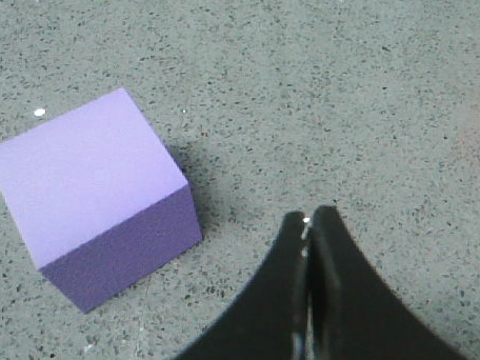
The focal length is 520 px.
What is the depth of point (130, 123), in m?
0.226
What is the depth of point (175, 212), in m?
0.222
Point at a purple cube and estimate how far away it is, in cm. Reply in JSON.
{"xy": [97, 194], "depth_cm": 20.7}
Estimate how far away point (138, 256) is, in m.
0.228
